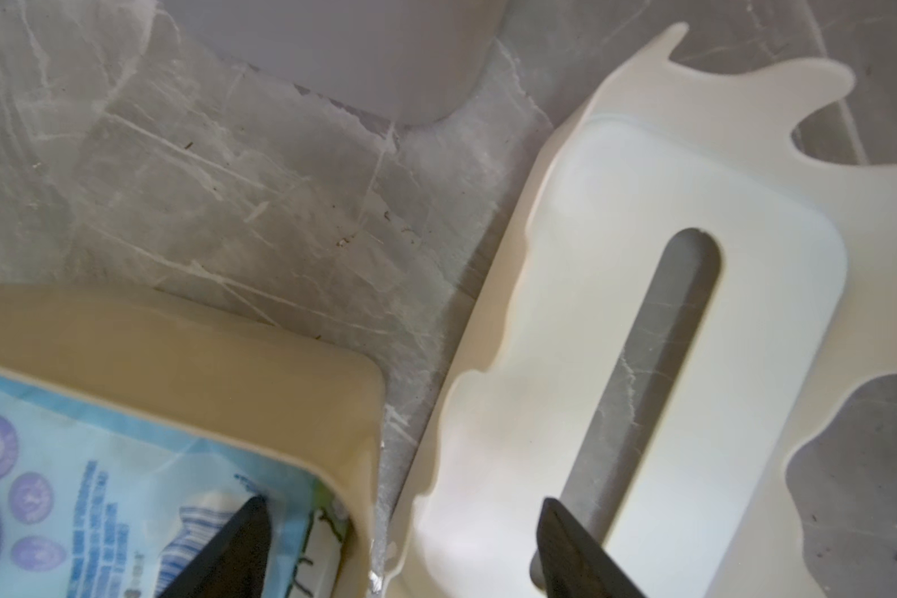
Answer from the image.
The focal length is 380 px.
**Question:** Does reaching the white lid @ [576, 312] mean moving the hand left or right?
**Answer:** Right.

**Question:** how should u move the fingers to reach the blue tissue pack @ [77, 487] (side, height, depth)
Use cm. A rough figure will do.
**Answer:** 8 cm left / 1 cm up / 0 cm forward.

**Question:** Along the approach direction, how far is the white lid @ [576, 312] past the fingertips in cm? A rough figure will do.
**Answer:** 7 cm.

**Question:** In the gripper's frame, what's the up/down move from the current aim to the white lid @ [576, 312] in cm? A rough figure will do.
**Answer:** 2 cm up.

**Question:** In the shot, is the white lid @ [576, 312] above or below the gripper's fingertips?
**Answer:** Above.

